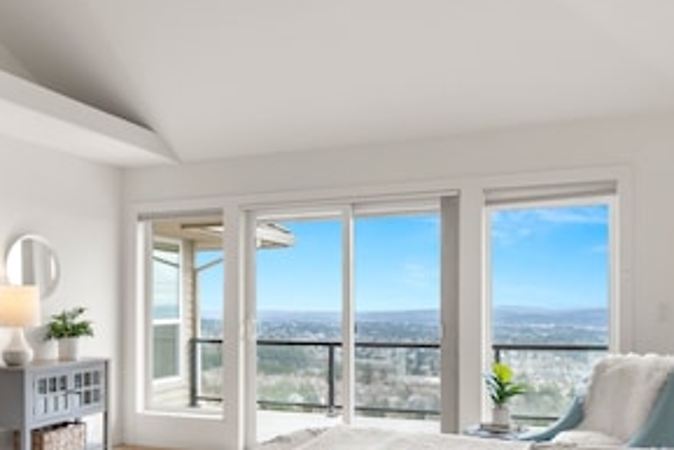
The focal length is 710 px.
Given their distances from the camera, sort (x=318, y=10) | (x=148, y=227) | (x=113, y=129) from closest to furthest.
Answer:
(x=318, y=10) → (x=113, y=129) → (x=148, y=227)

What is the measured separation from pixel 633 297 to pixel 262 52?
9.04ft

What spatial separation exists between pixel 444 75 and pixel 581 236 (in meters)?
1.40

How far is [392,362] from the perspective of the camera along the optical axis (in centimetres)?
528

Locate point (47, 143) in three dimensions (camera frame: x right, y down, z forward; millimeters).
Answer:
(-2045, -554, 5095)

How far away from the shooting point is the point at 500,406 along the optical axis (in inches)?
150

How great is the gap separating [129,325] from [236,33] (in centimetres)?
262

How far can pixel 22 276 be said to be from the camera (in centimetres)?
484

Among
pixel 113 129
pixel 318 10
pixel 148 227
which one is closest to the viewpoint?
pixel 318 10

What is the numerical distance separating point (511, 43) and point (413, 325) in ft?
6.80

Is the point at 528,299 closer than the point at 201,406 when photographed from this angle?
Yes

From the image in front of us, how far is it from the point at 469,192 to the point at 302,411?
2327 millimetres

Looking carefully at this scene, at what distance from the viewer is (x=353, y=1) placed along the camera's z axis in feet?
13.4

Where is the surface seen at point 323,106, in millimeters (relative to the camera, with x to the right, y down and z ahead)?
(-96, -771, 4872)

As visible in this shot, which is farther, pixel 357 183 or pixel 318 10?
pixel 357 183

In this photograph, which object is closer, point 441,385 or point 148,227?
point 441,385

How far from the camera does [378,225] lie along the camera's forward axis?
17.3 feet

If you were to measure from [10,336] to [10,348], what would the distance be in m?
0.23

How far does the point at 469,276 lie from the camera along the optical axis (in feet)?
15.8

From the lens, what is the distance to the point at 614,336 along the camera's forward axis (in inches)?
176

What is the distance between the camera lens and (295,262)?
559cm

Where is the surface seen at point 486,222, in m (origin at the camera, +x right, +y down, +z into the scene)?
(1.01, 0.00, 4.84)

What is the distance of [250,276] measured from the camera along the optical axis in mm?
5595
